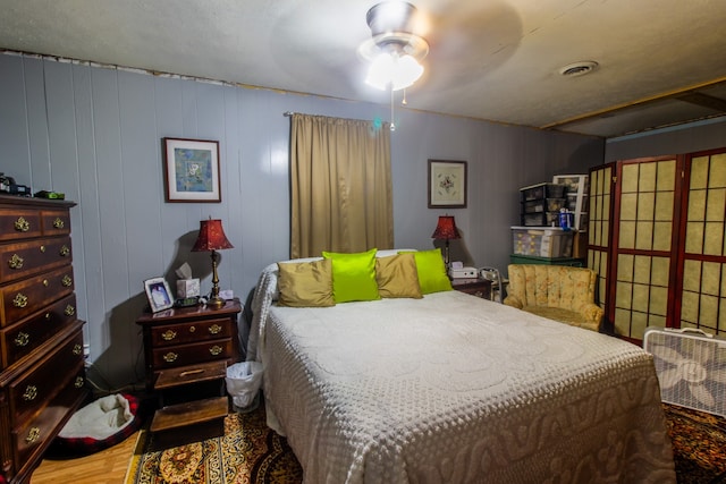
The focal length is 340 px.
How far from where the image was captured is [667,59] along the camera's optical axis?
2373mm

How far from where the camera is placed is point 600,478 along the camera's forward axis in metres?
1.42

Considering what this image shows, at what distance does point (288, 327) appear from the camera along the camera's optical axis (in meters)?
2.00

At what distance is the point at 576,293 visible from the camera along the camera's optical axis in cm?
297

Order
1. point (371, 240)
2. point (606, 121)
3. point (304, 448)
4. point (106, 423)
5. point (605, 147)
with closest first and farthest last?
point (304, 448) < point (106, 423) < point (371, 240) < point (606, 121) < point (605, 147)

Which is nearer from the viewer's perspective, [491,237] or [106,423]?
[106,423]

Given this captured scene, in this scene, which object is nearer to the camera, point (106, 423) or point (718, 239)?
point (106, 423)

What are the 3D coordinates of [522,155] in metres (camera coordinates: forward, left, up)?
(4.07, -1.91, 1.03)

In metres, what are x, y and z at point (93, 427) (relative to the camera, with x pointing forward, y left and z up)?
(2.04, 1.61, -1.11)

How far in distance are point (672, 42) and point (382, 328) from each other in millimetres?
2532

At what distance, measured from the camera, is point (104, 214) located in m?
2.41

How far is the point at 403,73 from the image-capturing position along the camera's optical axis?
188cm

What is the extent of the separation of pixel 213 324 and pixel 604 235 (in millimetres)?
3792

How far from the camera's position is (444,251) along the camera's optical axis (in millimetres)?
3705

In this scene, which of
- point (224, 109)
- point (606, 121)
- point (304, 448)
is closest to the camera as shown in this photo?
point (304, 448)

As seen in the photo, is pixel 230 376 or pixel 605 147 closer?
pixel 230 376

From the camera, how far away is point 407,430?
105 cm

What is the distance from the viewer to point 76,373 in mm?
2145

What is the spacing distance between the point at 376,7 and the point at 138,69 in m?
1.83

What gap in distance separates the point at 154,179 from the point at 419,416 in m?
2.48

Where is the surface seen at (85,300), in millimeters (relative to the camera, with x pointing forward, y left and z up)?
(2383, 1943, -413)

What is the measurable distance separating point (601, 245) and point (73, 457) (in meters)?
4.60

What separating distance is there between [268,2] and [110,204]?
1.78m
